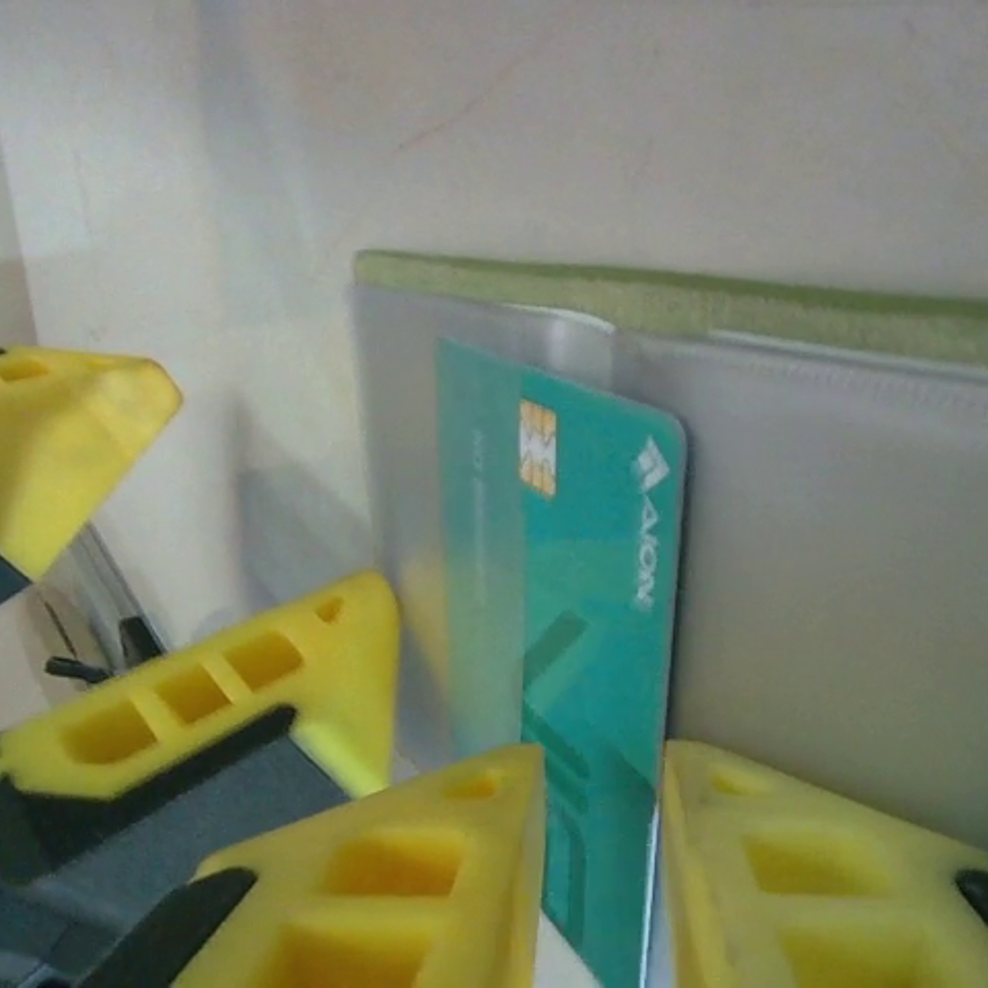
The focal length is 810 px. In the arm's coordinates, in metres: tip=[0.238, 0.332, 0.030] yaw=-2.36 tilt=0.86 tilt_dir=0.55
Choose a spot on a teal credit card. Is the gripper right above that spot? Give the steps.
Teal credit card: at (562, 472)
Spot straight below the gripper: (705, 728)
Error right in the picture ≈ -0.026 m
Error up in the picture ≈ 0.030 m
Picture right, in the arm's axes = (cos(yaw), sin(yaw)) = (cos(-2.36), sin(-2.36)) = (-0.710, -0.704)
Picture up, in the arm's axes = (-sin(yaw), cos(yaw)) = (0.704, -0.710)
Move = error right × picture right + error up × picture up = -0.026 × (-0.710, -0.704) + 0.030 × (0.704, -0.710) = (0.040, -0.003) m
New position = tip + move = (0.238, 0.332) + (0.040, -0.003) = (0.278, 0.329) m
Length of the move = √(0.040² + (-0.003)²) = 0.040 m
Lined up (within 0.02 m)? 0.040 ≥ 0.02, so no
